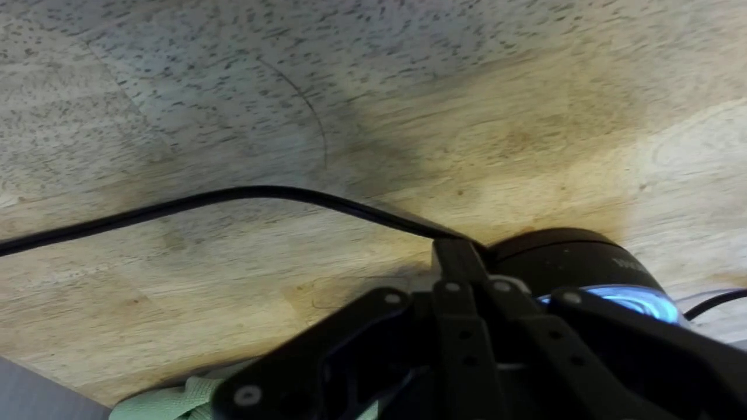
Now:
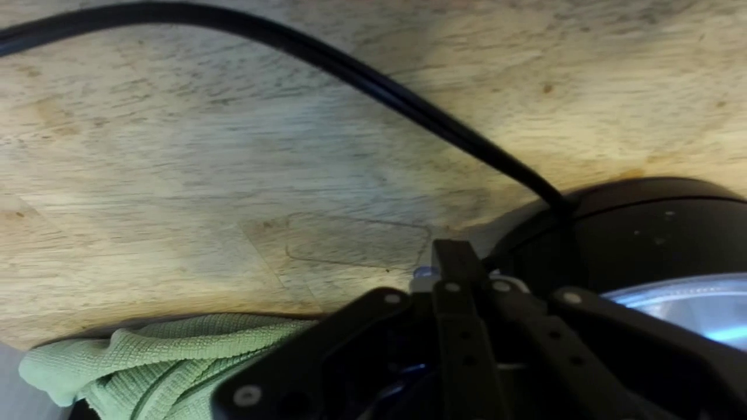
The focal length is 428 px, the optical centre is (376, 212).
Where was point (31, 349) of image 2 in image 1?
[118, 402]
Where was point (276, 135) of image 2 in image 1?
[305, 235]
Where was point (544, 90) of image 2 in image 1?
[458, 194]
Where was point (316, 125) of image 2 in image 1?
[328, 227]
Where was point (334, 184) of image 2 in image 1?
[342, 258]
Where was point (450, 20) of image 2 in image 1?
[397, 169]
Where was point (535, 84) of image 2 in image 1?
[452, 192]
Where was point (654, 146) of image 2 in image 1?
[534, 213]
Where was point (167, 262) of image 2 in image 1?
[230, 321]
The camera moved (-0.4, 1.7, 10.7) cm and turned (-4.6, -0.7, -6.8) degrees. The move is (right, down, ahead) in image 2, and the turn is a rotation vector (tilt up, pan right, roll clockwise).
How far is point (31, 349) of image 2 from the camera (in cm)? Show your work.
In image 1: (118, 402)
Lens distortion: small
Corrected for the turn = (118, 402) rotated by (4.6, 0.7, 6.8) degrees = (114, 331)
Disparity in x = 114 - 31 = 83 px
Pixels from centre = 114 - 376 = -262 px
Depth = (focal length × move right - pixels from centre × move ahead) / disparity = (428 × (-0.4) - (-262) × 10.7) / 83 = (-171.2 - (-2803.4)) / 83 = 2632.2 / 83 = 31.7 cm
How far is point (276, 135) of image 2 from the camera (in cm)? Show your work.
In image 1: (305, 235)
Lens distortion: small
Corrected for the turn = (305, 235) rotated by (4.6, 0.7, 6.8) degrees = (310, 192)
Disparity in y = 192 - 135 = 57 px
Pixels from centre = 192 - 212 = -20 px
Depth = (focal length × move down - pixels from centre × move ahead) / disparity = (428 × 1.7 - (-20) × 10.7) / 57 = (727.6 - (-214)) / 57 = 941.6 / 57 = 16.5 cm
